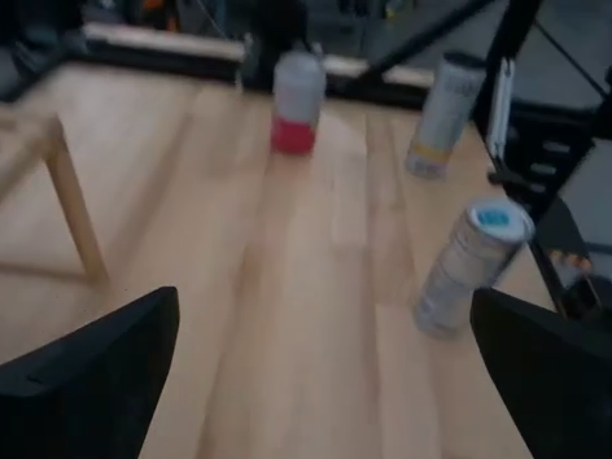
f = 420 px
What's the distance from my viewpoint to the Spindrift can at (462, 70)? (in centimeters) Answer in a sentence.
The Spindrift can at (462, 70) is at a depth of 49.4 cm.
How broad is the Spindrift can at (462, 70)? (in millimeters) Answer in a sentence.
For the Spindrift can at (462, 70), the width is 56 mm.
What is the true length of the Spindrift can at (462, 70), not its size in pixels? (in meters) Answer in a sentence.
The longest measurement of the Spindrift can at (462, 70) is around 0.163 m.
